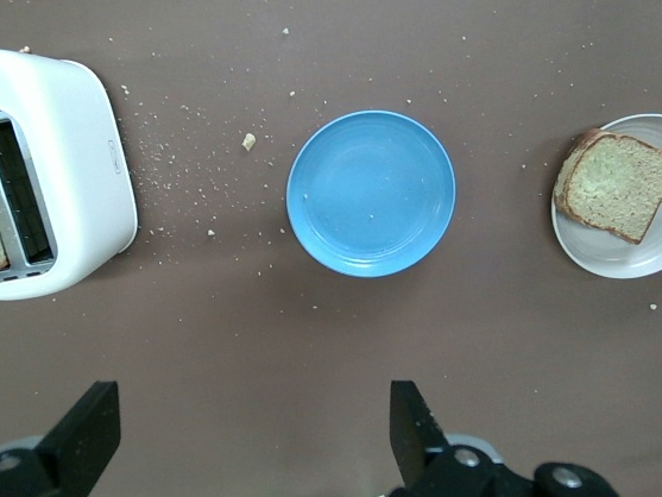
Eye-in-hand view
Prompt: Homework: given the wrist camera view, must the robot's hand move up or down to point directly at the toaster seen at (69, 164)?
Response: Up

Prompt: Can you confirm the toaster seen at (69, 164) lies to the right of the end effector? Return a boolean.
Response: False

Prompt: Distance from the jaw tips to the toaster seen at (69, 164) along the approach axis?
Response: 252 mm

